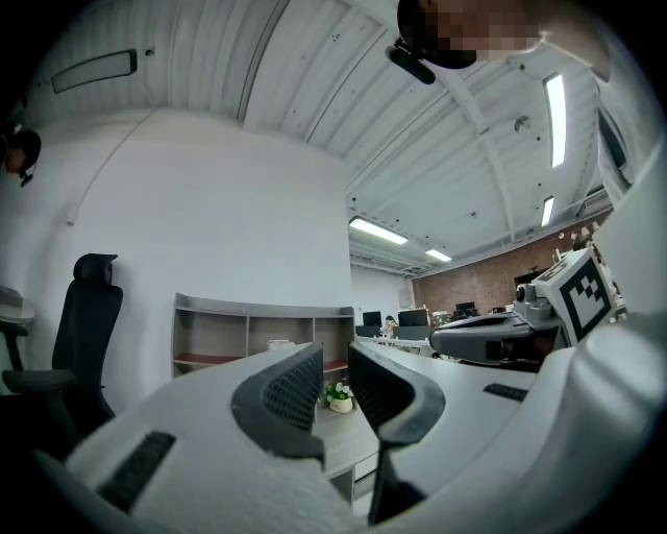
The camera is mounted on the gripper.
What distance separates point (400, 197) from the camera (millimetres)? 2156 millimetres
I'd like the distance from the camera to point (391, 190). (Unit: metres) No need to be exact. 2.02 metres
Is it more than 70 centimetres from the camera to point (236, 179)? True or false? true
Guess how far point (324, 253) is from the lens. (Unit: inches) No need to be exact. 41 inches
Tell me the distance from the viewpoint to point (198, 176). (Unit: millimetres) 716 millimetres
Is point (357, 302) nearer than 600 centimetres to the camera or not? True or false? true
